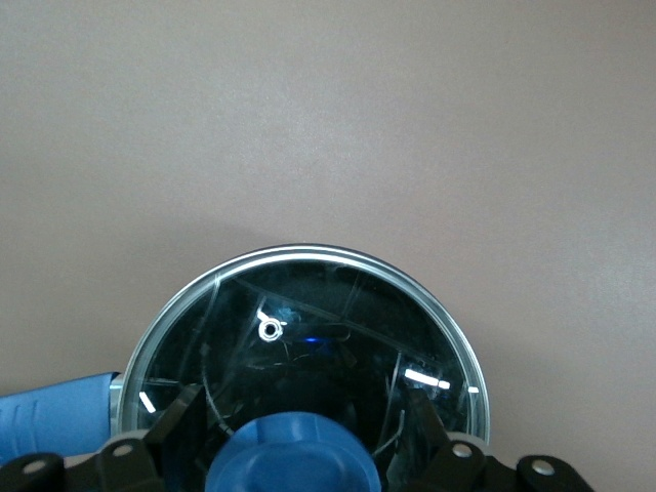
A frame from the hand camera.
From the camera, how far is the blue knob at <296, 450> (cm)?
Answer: around 13.5 cm
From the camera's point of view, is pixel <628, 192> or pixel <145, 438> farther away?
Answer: pixel <628, 192>
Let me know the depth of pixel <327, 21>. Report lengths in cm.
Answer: around 25.6 cm
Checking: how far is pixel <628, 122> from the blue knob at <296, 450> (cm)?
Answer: around 28.8 cm
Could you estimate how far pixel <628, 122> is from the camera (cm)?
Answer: around 26.0 cm
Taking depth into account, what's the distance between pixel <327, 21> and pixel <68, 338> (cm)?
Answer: around 27.4 cm
